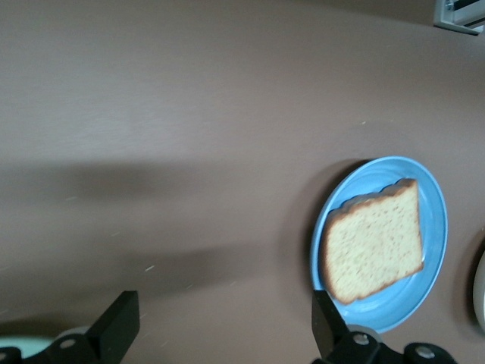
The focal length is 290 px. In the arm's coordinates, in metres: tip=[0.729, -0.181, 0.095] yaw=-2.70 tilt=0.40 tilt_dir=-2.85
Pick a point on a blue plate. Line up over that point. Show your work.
Blue plate: at (384, 310)
Where the gripper would land: (187, 240)
Gap right in the image ≈ 0.229 m
Gap up in the image ≈ -0.117 m
Image right, in the arm's axes = (cos(yaw), sin(yaw)) = (cos(-2.70), sin(-2.70)) = (-0.904, -0.427)
Image up, in the arm's axes = (-sin(yaw), cos(yaw)) = (0.427, -0.904)
Move = gap right × image right + gap up × image up = 0.229 × (-0.904, -0.427) + (-0.117) × (0.427, -0.904) = (-0.257, 0.008) m
Target = tip + move = (0.729, -0.181) + (-0.257, 0.008) = (0.472, -0.173) m
Distance to move = √((-0.257)² + 0.008²) = 0.257 m
Lined up to begin with (within 0.02 m)? 0.257 ≥ 0.02, so no
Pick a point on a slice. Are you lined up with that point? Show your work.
Slice: at (371, 243)
Where the gripper would land: (187, 240)
Gap right in the image ≈ 0.196 m
Gap up in the image ≈ -0.026 m
Image right, in the arm's axes = (cos(yaw), sin(yaw)) = (cos(-2.70), sin(-2.70)) = (-0.904, -0.427)
Image up, in the arm's axes = (-sin(yaw), cos(yaw)) = (0.427, -0.904)
Move = gap right × image right + gap up × image up = 0.196 × (-0.904, -0.427) + (-0.026) × (0.427, -0.904) = (-0.188, -0.060) m
Target = tip + move = (0.729, -0.181) + (-0.188, -0.060) = (0.541, -0.241) m
Distance to move = √((-0.188)² + (-0.060)²) = 0.197 m
Lined up (within 0.02 m)? 0.197 ≥ 0.02, so no
